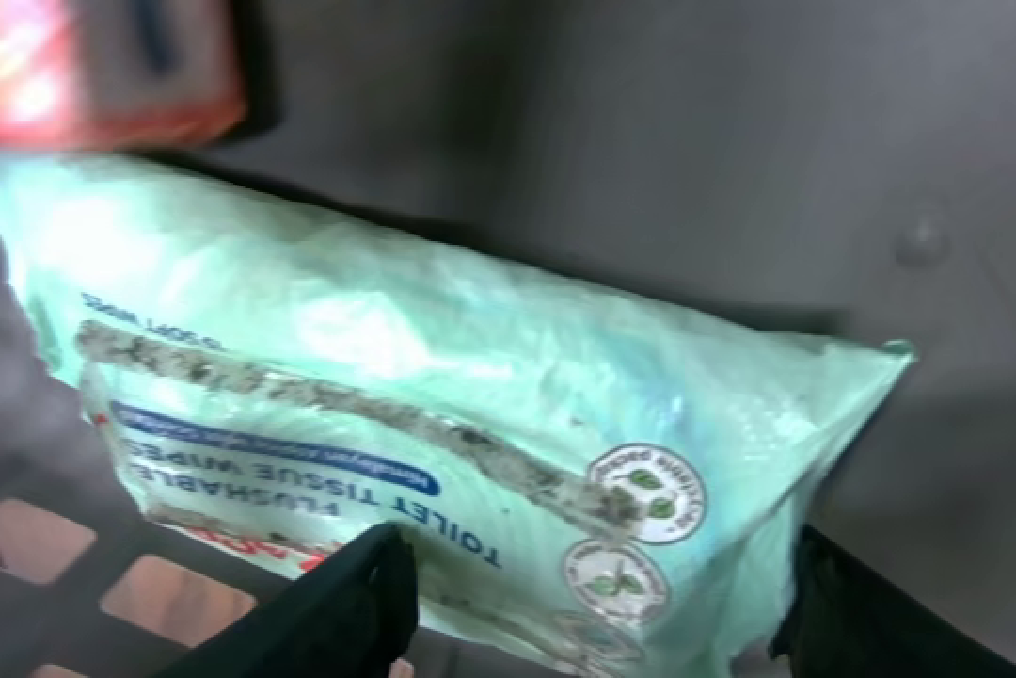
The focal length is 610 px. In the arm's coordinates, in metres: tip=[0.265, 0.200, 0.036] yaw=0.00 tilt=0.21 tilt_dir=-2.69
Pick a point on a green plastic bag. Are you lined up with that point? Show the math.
Green plastic bag: pixel (345, 375)
Going straight down, the gripper lands at: (590, 556)
Offset right in the image ~ -0.032 m
Offset up in the image ~ 0.034 m
Image right, in the arm's axes = (cos(yaw), sin(yaw)) = (cos(0.00), sin(0.00)) = (1.000, 0.000)
Image up, in the arm's axes = (-sin(yaw), cos(yaw)) = (0.000, 1.000)
Move = offset right * image right + offset up * image up = -0.032 * (1.000, 0.000) + 0.034 * (0.000, 1.000) = (-0.032, 0.034) m
New position = tip + move = (0.265, 0.200) + (-0.032, 0.034) = (0.233, 0.234) m
Distance to move = sqrt((-0.032)**2 + 0.034**2) = 0.047 m
Lined up (within 0.02 m)? 0.047 >= 0.02, so no
